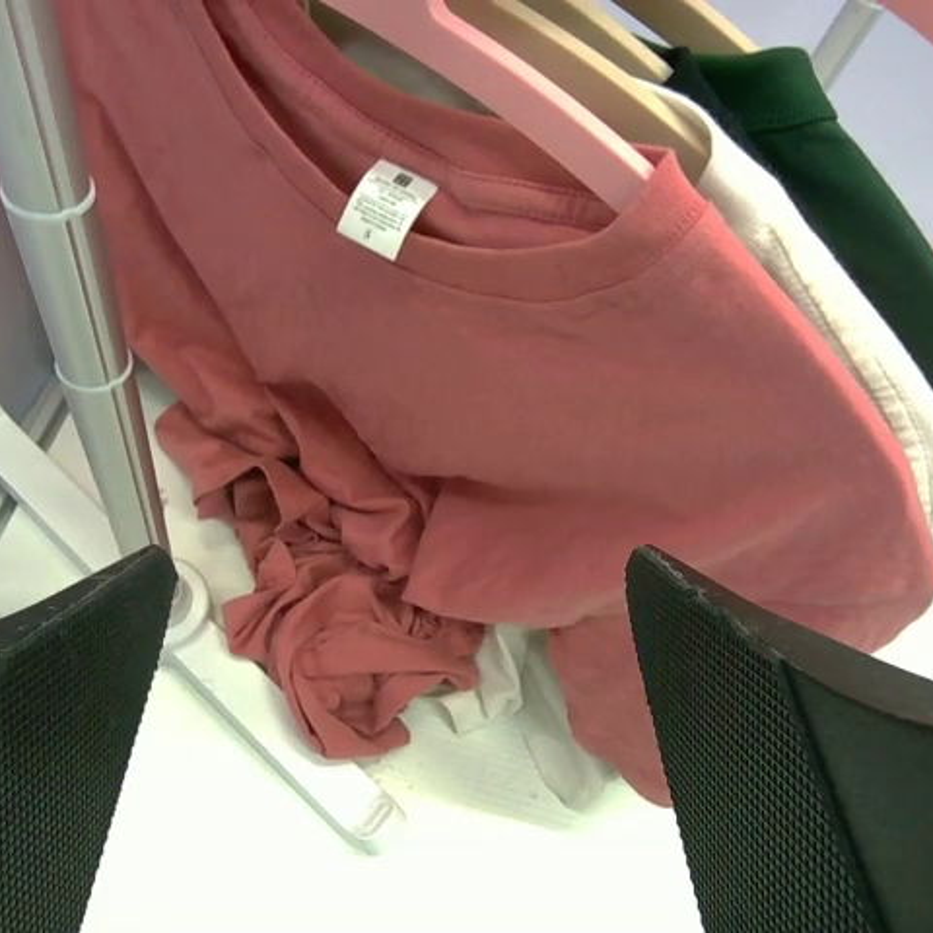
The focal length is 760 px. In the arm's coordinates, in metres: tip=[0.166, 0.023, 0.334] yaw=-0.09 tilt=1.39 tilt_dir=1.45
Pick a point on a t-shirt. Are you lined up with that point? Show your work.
T-shirt: pixel (776, 102)
Going straight down, the gripper lands at: (306, 812)
Error right in the picture: about 0.123 m
Error up in the picture: about 0.179 m
Picture right, in the arm's axes = (cos(yaw), sin(yaw)) = (cos(-0.09), sin(-0.09)) = (0.996, -0.090)
Picture up, in the arm's axes = (-sin(yaw), cos(yaw)) = (0.090, 0.996)
Move = error right * picture right + error up * picture up = 0.123 * (0.996, -0.090) + 0.179 * (0.090, 0.996) = (0.139, 0.167) m
Goal = tip + move = (0.166, 0.023) + (0.139, 0.167) = (0.305, 0.190) m
Length of the move = sqrt(0.139^2 + 0.167^2) = 0.217 m
Lined up (within 0.02 m)? 0.217 >= 0.02, so no
